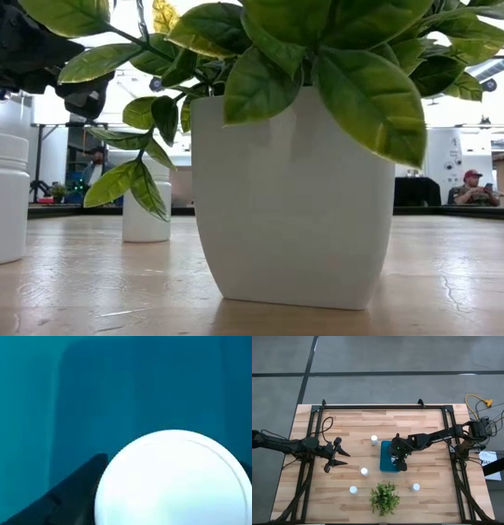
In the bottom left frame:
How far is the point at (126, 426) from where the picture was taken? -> approx. 15.4 centimetres
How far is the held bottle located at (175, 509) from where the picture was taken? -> approx. 6.4 centimetres
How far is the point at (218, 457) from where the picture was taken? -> approx. 6.8 centimetres
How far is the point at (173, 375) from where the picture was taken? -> approx. 15.0 centimetres
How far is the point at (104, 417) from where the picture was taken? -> approx. 15.7 centimetres
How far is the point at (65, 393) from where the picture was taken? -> approx. 16.4 centimetres
